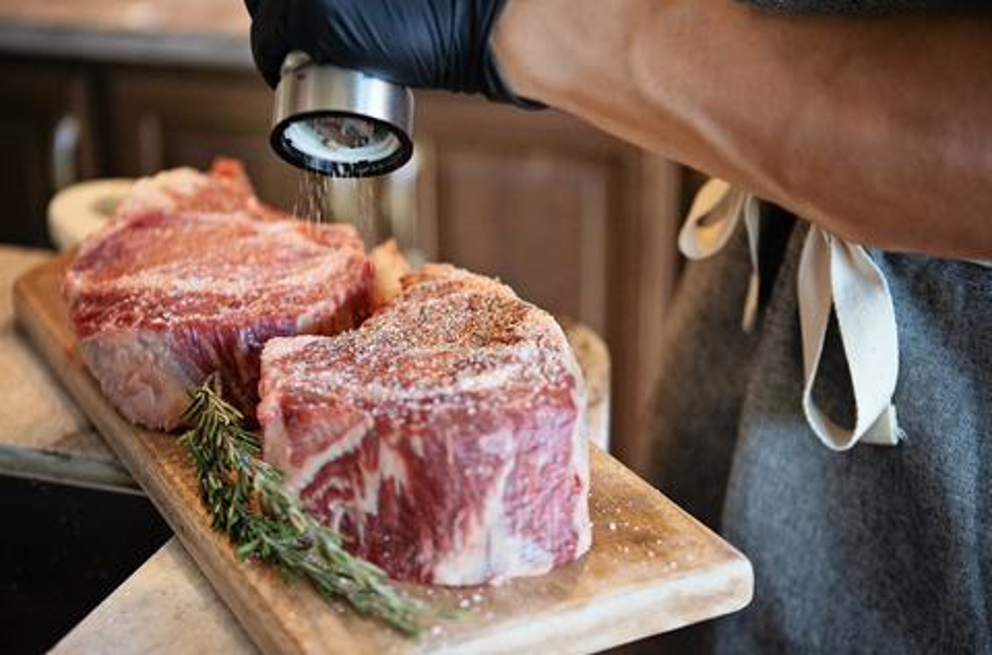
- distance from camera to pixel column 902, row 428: 25.3 in.
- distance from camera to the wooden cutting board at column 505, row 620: 20.3 in.
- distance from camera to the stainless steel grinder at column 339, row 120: 23.2 in.
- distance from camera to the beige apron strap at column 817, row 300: 25.7 in.
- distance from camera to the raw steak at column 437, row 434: 20.5 in.
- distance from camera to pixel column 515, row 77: 23.0 in.
